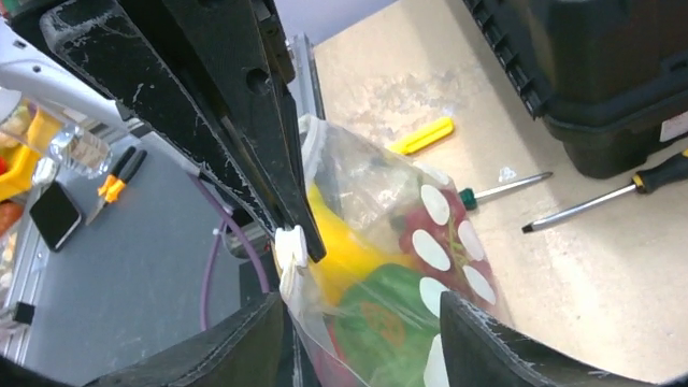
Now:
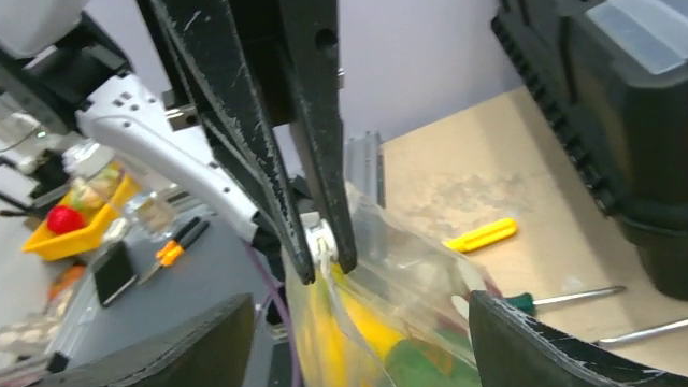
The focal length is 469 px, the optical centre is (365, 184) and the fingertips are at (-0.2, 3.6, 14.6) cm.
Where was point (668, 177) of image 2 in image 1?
[588, 82]
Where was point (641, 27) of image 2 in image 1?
out of view
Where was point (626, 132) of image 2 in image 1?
[551, 43]
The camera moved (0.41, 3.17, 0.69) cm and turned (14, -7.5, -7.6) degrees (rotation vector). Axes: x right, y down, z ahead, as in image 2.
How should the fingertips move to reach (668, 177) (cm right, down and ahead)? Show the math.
In image 1: (588, 82)
Lens distortion: small
Without the rotation = (588, 82) rotated by (-14, 7.5, 7.6) degrees = (669, 231)
Parallax in y = 231 - 177 = 54 px
Pixels from centre = 231 - 184 = 47 px
Depth = (focal length * move down - pixels from centre * move ahead) / parallax = (469 * 3.17 - 47 * 0.69) / 54 = (1486.73 - 32.43) / 54 = 1454.3 / 54 = 26.9 cm
Right of the camera ~ 17.6 cm
Down from the camera ~ -0.4 cm
Offset = (right, down, depth) - fingertips = (17.6, -0.4, 26.9) - (-0.2, 3.6, 14.6) = (17.8, -4.0, 12.3) cm
Between the fingers? no
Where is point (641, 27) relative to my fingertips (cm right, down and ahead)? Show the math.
In image 1: out of view, so can't triangulate
Estimated depth ~ 28.9 cm
Right of the camera ~ 17.3 cm
Down from the camera ~ -9.8 cm
Offset = (right, down, depth) - fingertips = (17.3, -9.8, 28.9) - (-0.2, 3.6, 14.6) = (17.5, -13.4, 14.3) cm
Between the fingers? no
